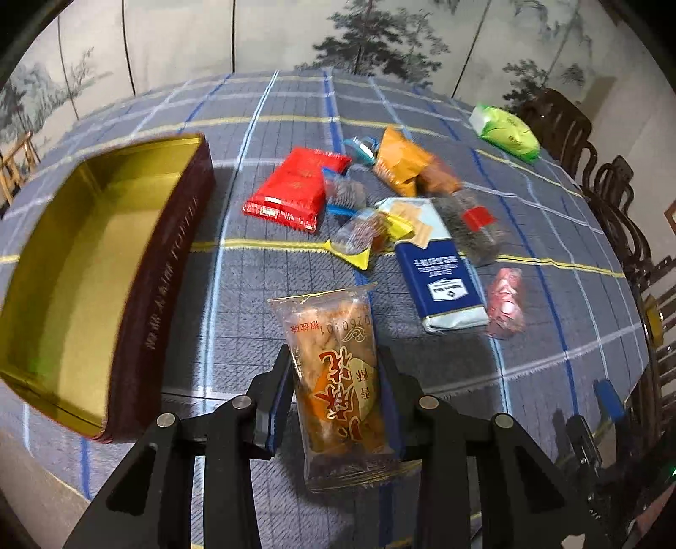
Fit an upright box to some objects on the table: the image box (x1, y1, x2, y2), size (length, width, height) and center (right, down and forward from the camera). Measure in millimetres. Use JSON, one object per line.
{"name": "pink wrapped candy", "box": [487, 268, 525, 339], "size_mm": [49, 24, 31], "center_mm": [127, 21, 173]}
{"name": "yellow clear snack packet", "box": [322, 208, 413, 270], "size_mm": [57, 34, 25], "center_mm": [23, -26, 188]}

